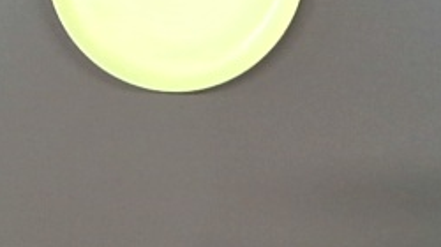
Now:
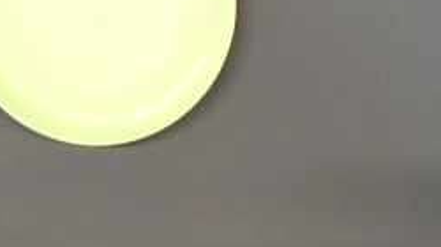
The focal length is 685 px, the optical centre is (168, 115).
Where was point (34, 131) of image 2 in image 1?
[113, 76]
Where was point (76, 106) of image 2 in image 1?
[157, 56]
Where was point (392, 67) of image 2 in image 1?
out of view
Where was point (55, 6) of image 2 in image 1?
out of view
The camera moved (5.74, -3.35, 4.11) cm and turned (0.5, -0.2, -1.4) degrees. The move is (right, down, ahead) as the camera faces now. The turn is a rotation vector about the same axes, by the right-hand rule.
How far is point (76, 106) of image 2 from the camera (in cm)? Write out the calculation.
In image 1: (157, 56)
Lens distortion: small
With the camera's turn undone = (157, 56) rotated by (-0.5, 0.2, 1.4) degrees = (161, 62)
Disparity in x = 161 - 76 = 85 px
Pixels from centre = 161 - 168 = -7 px
Depth = (focal length * move right - pixels from centre * move ahead) / disparity = (685 * 5.74 - (-7) * 4.11) / 85 = (3931.9 - (-28.77)) / 85 = 3960.67 / 85 = 46.6 cm
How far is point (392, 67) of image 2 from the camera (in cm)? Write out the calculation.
In image 1: out of view, so can't triangulate
Estimated depth ~ 45.5 cm
